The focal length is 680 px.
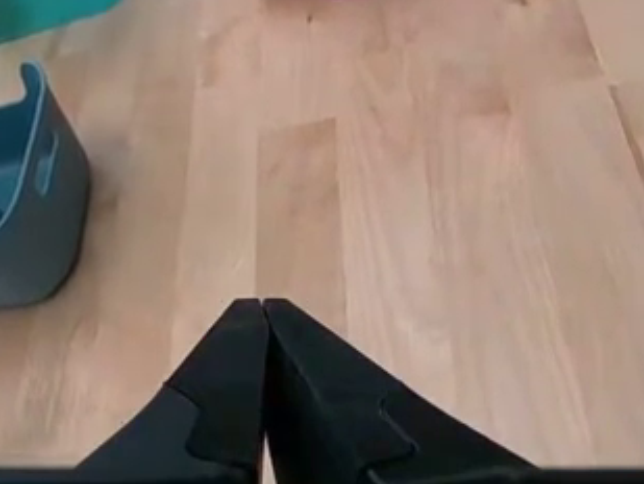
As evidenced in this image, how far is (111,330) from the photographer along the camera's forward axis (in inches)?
14.52

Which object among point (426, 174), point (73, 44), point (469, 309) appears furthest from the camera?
point (73, 44)

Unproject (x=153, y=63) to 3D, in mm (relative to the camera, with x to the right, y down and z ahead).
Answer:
(-124, -131, 481)

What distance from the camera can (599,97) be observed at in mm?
372

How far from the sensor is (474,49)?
409 mm

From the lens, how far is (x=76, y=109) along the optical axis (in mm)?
478

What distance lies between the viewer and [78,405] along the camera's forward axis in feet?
1.15

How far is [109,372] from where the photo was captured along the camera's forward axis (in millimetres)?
355

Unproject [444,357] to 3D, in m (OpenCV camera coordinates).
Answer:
(0.053, 0.051, 0.319)

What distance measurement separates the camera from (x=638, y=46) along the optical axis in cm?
38.2

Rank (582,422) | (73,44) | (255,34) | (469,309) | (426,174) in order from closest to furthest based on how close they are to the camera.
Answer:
(582,422), (469,309), (426,174), (255,34), (73,44)

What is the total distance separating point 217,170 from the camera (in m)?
0.41

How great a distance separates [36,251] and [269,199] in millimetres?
135

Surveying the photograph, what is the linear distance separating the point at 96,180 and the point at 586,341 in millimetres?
298

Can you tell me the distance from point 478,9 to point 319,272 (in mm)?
193

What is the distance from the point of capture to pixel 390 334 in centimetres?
33.1

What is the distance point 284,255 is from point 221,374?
29.1cm

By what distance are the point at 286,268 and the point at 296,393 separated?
282 millimetres

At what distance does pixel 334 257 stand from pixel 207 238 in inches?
3.02

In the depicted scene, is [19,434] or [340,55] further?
[340,55]

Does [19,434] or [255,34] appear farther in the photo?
[255,34]

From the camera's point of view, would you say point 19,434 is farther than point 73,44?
No

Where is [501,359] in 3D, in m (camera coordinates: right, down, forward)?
(0.075, 0.051, 0.313)
